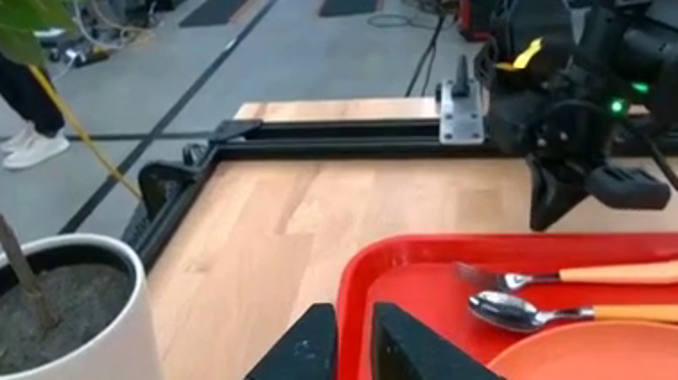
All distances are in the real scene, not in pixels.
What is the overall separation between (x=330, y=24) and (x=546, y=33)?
3.669 meters

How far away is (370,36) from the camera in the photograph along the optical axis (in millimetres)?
3742

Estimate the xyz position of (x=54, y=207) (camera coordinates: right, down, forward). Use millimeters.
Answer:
(-1197, 70, 2364)

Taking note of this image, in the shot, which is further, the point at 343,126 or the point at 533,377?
the point at 343,126

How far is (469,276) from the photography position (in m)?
0.525

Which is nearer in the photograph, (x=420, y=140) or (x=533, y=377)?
(x=533, y=377)

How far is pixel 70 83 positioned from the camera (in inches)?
142.28

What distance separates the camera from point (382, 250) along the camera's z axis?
0.550 metres

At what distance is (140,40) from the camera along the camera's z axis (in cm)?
419.0

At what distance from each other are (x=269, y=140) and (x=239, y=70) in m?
2.830

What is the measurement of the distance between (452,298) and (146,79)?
3.358 meters

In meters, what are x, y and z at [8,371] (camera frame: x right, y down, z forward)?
(-0.197, 0.108, 0.323)

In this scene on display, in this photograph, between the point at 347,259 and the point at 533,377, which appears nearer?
the point at 533,377

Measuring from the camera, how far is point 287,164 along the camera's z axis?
0.734m

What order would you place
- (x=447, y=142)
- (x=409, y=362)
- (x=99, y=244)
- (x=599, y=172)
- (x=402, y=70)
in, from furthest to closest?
(x=402, y=70), (x=447, y=142), (x=599, y=172), (x=99, y=244), (x=409, y=362)

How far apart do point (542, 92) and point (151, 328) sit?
36.0 centimetres

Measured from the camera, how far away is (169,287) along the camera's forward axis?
0.550 metres

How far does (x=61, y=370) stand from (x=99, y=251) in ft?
0.359

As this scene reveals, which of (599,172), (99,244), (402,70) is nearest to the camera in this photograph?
(99,244)

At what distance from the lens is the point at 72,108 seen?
324.4 cm

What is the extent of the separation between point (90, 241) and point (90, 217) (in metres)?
2.059

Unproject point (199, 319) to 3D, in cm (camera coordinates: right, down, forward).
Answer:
(-12.6, 11.7, 51.0)

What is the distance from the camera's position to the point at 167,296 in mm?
540
